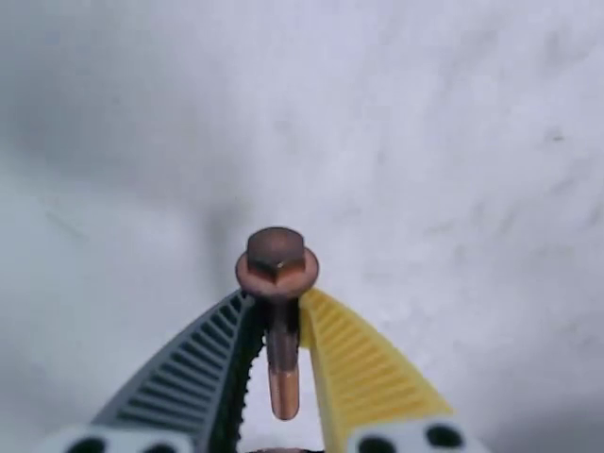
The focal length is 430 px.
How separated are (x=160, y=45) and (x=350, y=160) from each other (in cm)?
6.0

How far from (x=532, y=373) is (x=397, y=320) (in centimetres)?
7.4

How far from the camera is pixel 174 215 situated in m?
0.141

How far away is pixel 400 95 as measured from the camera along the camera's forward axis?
11.5cm

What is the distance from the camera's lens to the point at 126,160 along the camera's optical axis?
12.9 centimetres

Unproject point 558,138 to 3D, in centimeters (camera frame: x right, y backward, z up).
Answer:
(7.2, -12.2, 2.6)

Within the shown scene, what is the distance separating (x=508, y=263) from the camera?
15.2 cm

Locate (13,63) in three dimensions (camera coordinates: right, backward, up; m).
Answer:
(-0.076, -0.112, 0.043)

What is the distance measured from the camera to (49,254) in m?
0.153

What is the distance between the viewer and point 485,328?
17.4 centimetres

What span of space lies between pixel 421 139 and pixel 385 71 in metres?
0.023

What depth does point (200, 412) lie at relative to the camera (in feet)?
0.268

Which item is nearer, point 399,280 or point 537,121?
point 537,121

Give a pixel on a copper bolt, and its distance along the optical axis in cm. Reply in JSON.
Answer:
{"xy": [276, 266], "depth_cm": 10.3}

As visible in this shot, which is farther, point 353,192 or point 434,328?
point 434,328

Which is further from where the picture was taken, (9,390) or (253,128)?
(9,390)

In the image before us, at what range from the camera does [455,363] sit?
7.45 inches

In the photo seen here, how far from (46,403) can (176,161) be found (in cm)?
16.7
